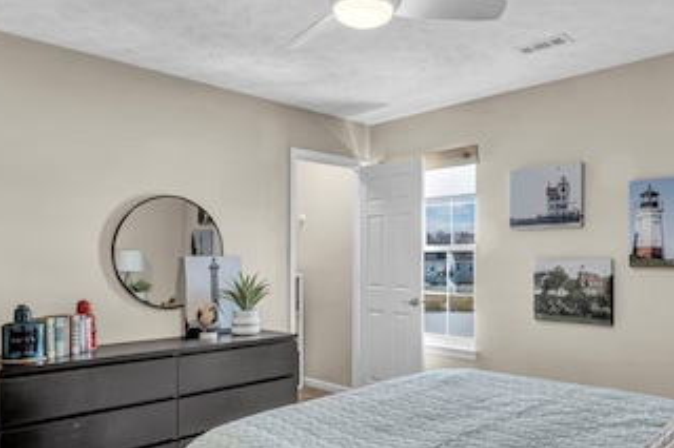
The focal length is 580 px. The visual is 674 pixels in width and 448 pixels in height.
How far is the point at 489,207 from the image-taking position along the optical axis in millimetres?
4347

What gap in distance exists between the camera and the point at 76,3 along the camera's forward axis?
302 centimetres

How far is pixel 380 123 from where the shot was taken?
17.3 feet

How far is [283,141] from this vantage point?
4746 mm

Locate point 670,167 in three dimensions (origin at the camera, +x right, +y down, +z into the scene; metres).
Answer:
(2.01, -0.34, 3.37)

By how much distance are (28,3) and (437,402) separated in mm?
2744

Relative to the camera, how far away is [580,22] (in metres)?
3.03

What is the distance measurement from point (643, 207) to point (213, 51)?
279 centimetres

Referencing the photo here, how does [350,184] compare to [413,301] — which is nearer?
[413,301]

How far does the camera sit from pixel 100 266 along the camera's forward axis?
3.72 metres

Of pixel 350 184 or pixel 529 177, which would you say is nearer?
pixel 529 177

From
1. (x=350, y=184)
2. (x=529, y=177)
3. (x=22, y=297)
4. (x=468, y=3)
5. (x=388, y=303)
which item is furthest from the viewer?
(x=350, y=184)

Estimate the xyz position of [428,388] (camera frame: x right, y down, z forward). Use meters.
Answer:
(0.42, 0.74, 2.53)

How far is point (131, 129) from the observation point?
12.8 feet

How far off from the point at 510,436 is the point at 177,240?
9.20 feet

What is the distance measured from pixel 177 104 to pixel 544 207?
2.64 meters

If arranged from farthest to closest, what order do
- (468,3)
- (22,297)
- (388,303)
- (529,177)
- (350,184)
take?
(350,184)
(388,303)
(529,177)
(22,297)
(468,3)

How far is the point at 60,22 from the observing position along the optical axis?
326 cm

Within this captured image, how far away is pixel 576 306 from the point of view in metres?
3.74

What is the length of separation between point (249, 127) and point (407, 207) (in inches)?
55.3

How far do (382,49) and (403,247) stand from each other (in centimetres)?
178

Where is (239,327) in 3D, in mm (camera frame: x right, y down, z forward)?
(-658, 720, 4000)

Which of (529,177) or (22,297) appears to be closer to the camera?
(22,297)
